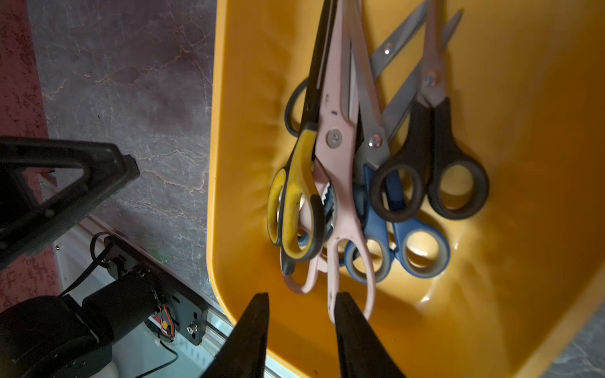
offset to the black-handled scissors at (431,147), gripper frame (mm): right by 73, then up by 53, then forward by 54
